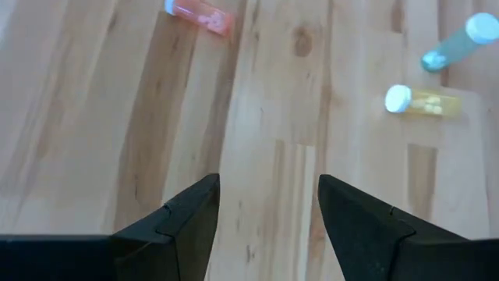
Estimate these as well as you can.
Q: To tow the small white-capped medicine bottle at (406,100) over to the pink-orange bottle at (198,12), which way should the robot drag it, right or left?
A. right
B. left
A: B
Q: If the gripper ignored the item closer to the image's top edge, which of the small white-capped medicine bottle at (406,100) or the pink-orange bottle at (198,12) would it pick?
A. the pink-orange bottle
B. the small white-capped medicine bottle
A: B
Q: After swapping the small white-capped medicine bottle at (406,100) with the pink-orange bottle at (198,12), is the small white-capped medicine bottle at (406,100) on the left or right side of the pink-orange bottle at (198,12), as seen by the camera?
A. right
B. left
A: B
